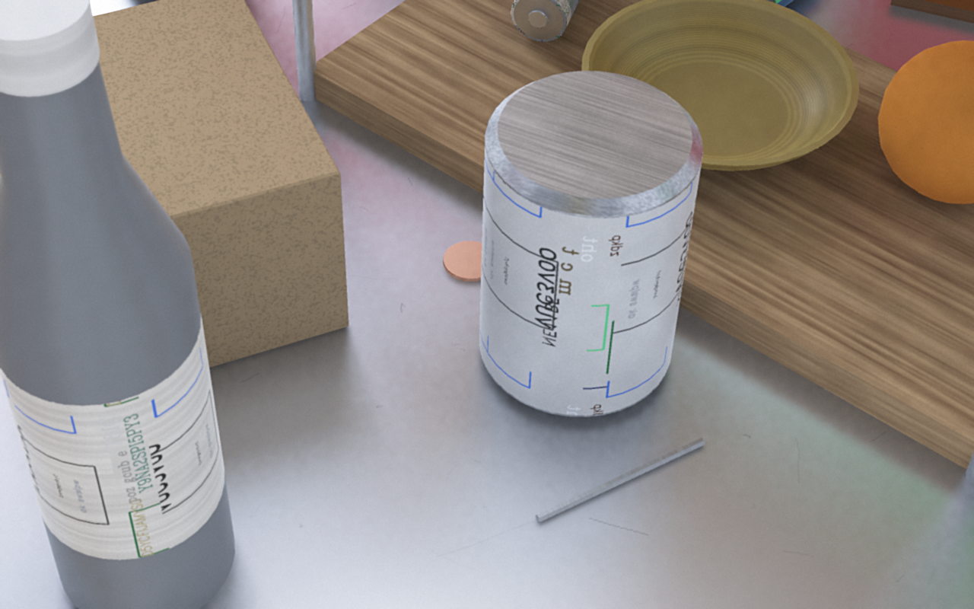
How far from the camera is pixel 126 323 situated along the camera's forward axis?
447 mm

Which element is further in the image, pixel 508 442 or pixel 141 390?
pixel 508 442

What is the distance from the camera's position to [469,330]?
64.1 cm

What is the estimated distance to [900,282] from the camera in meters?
0.643

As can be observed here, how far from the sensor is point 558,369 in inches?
23.20

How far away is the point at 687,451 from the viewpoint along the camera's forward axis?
600 mm

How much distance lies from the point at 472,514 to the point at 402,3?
0.923 ft

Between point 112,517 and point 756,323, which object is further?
point 756,323

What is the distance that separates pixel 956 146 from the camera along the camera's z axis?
63.4 cm

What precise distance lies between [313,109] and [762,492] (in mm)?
273

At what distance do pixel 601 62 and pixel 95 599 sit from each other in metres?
0.317

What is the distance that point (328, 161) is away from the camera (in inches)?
23.05

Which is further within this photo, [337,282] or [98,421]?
[337,282]

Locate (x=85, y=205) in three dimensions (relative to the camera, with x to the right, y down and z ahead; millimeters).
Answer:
(-105, -26, 428)

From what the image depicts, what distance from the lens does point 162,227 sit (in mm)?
454

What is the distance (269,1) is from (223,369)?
0.233 m

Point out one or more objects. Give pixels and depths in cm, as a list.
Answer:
- bottle (101, 335): 44.5 cm

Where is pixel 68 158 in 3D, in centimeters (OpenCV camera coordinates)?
(-10.6, -3.7, 41.6)
